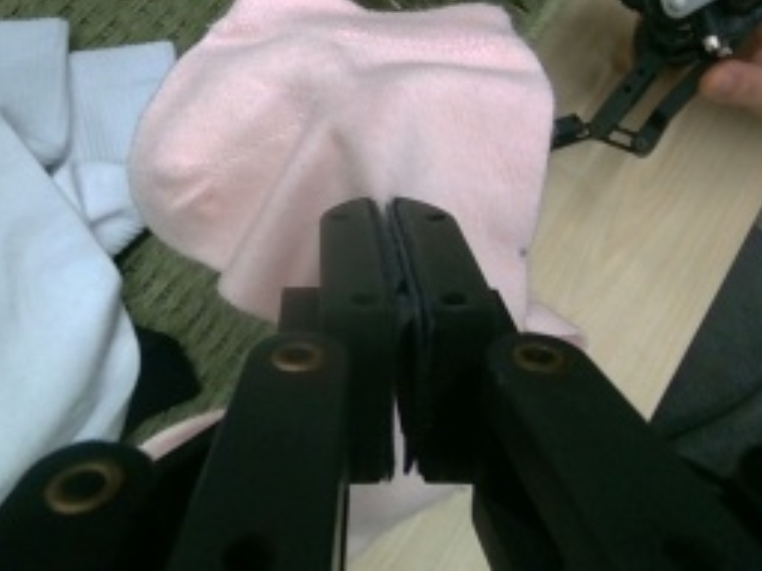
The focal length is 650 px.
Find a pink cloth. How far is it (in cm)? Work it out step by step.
Position in the image: (330, 103)
Edges: (140, 136), (546, 158)
Apparent size = √((546 - 140)² + (158 - 136)²) = 407 px
Physical size ≈ 9.1 cm
Depth = focal length × physical size / apparent size = 650 × 9.1 / 407 = 14.5 cm
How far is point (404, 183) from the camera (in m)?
0.129
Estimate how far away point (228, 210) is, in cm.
14.9
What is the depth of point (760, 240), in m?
0.478
